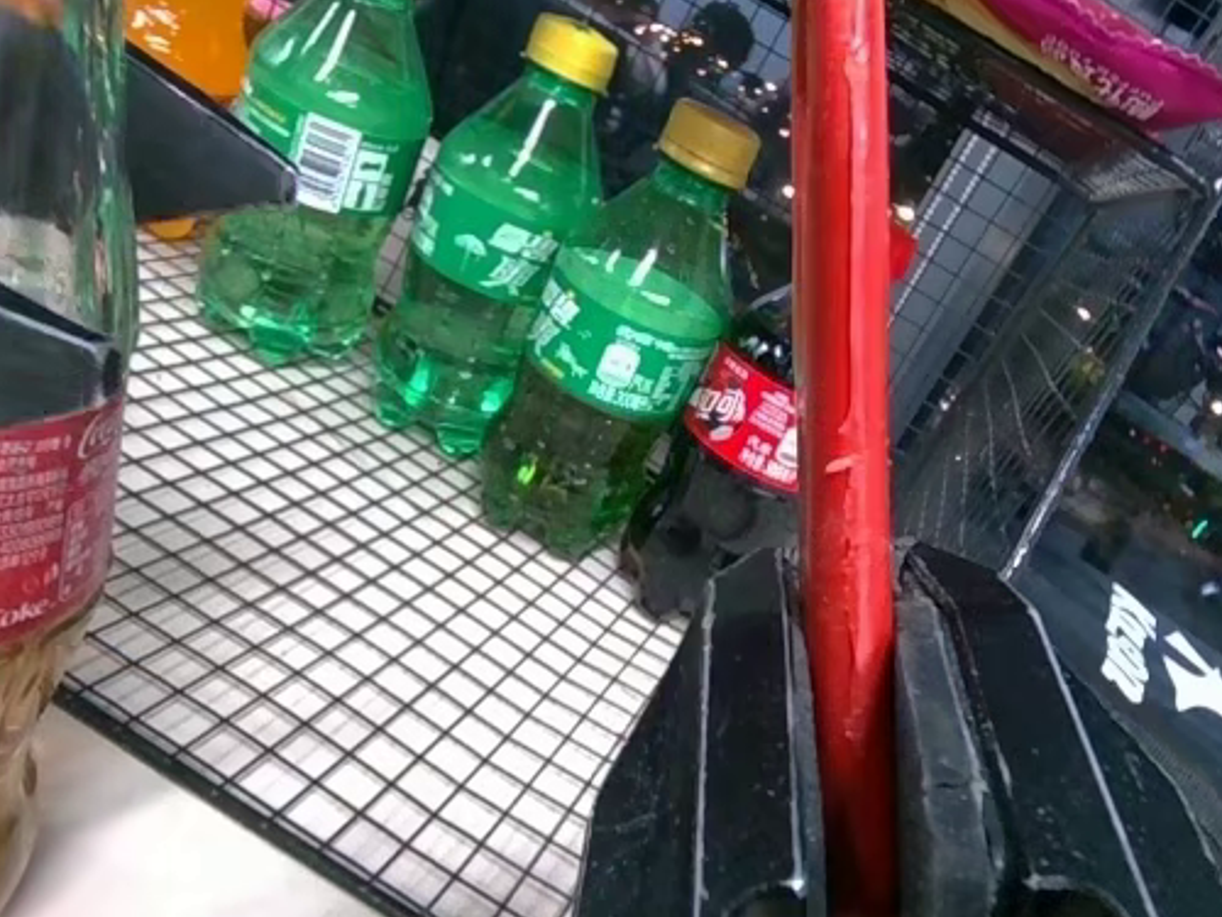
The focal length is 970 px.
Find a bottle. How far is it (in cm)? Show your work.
Location: (512, 182)
Opposite edges: (404, 425), (587, 27)
Apparent span = sqrt((587 - 404)**2 + (425 - 27)**2) = 438 px
Actual span ~ 15.4 cm
Depth = focal length * actual span / apparent span = 970 * 15.4 / 438 = 34.1 cm
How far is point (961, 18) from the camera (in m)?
0.197
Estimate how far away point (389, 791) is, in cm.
22.4
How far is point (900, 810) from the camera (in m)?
0.070
